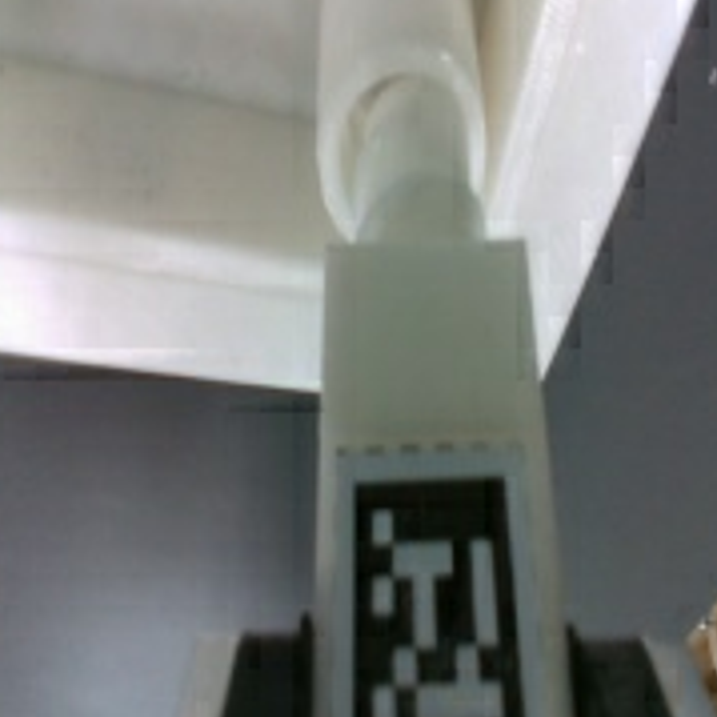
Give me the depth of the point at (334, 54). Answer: 11.6 cm
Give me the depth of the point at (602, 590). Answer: 28.0 cm
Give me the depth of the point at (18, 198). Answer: 12.9 cm
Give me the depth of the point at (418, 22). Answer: 10.9 cm
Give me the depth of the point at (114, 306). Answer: 14.2 cm
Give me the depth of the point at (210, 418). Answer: 21.1 cm
